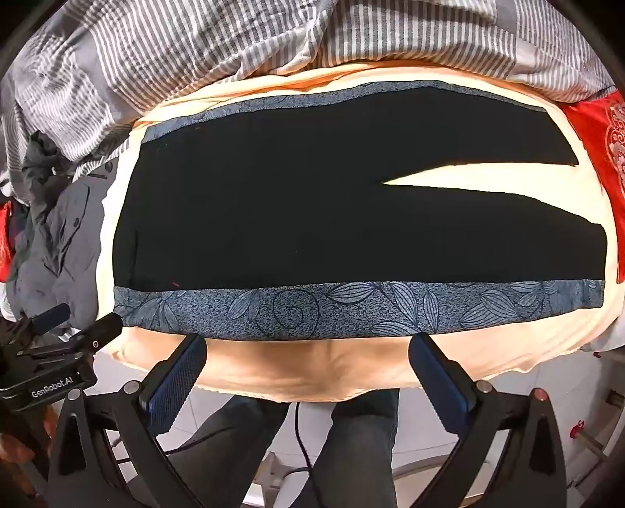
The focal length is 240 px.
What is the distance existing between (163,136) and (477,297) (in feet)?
1.71

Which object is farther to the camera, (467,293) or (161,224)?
(161,224)

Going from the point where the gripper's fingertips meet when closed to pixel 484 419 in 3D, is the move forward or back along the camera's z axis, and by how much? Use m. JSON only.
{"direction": "back", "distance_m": 0.083}

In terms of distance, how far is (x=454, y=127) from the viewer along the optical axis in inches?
9.66

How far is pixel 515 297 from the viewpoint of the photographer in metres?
0.21

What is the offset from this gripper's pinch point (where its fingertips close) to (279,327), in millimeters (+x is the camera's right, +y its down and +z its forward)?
(-33, 33, 131)

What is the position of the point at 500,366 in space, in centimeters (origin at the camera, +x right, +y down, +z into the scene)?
(24.9, 13.2, 22.0)

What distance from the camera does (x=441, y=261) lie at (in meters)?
0.24

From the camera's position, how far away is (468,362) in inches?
8.73

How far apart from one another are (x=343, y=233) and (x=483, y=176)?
0.683 feet

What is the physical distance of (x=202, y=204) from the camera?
0.29 metres

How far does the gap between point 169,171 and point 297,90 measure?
240 mm

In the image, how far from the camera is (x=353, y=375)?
0.860ft

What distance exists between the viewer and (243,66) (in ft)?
0.93

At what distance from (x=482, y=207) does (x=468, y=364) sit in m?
0.19

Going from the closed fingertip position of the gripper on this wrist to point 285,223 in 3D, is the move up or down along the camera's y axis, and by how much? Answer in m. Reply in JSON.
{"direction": "up", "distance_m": 0.083}

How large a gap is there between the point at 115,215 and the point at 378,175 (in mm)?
423

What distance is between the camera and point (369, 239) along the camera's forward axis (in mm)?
253

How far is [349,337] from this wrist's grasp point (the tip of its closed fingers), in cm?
13.2

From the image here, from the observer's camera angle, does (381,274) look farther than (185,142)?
No

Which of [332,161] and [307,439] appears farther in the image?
[307,439]

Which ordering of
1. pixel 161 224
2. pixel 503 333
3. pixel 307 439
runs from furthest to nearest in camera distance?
1. pixel 307 439
2. pixel 161 224
3. pixel 503 333

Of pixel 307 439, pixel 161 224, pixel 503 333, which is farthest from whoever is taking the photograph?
pixel 307 439

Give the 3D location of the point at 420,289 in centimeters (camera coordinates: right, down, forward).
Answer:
(11.8, 2.6, 23.6)

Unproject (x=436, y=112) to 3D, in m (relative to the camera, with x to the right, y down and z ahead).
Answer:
(0.177, -0.212, 0.252)

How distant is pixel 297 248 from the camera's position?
0.26 m

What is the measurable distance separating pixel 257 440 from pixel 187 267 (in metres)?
0.35
